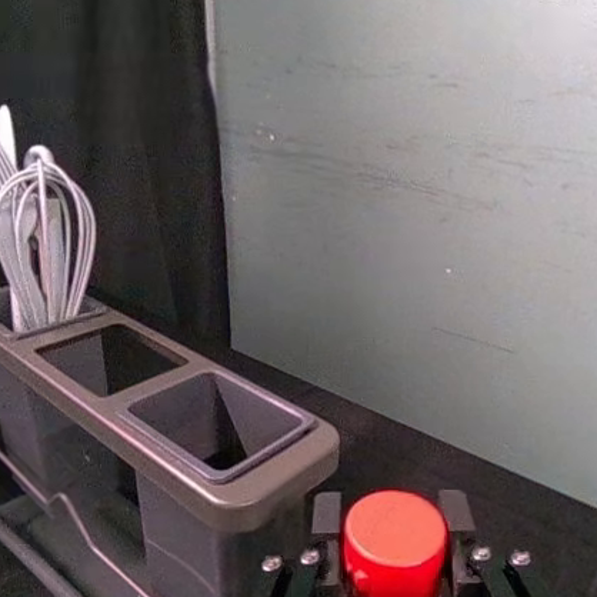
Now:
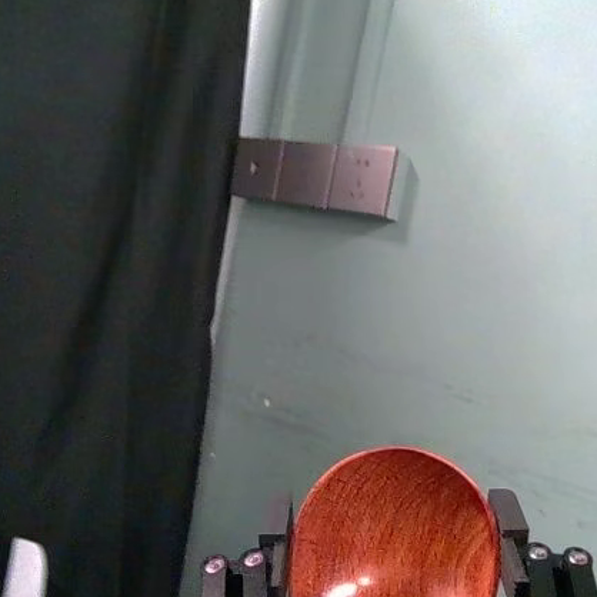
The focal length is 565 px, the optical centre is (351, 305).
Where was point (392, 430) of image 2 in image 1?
[386, 134]
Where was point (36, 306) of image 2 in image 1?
[31, 58]
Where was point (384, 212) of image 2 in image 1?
out of view
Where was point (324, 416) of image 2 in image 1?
[324, 136]
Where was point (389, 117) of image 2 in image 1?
out of view
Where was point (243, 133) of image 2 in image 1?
out of view
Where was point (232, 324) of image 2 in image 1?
[227, 65]
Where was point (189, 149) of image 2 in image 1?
out of view
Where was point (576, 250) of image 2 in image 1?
out of view
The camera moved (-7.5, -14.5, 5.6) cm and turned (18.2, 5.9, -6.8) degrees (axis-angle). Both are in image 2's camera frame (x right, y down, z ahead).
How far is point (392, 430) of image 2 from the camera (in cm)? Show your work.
In image 1: (386, 134)
Lens distortion: small
With the camera's turn undone = (386, 134) rotated by (-18.2, -5.9, 6.8) degrees = (336, 320)
Disparity in y = 320 − 430 = -110 px
Pixels from centre = 320 − 305 = 15 px
Depth = (focal length × move down − pixels from centre × move ahead) / disparity = (565 × (-14.5) − 15 × 5.6) / (-110) = (-8192.5 − 84) / (-110) = -8276.5 / (-110) = 75.2 cm
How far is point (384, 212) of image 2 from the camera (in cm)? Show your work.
In image 1: out of view, so can't triangulate
Depth ≈ 71.4 cm
